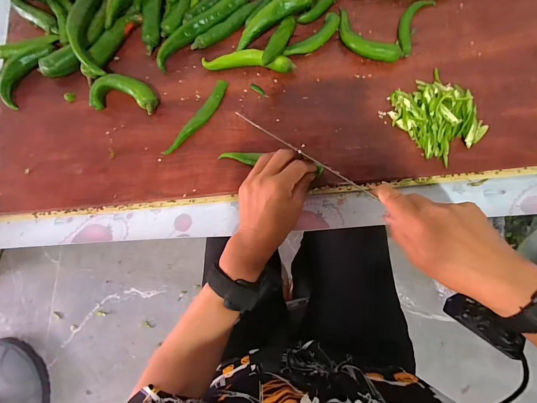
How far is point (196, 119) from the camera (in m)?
0.399
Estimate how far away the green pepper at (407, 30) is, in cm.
40.4
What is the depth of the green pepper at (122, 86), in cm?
41.4
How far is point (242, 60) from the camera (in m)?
0.403
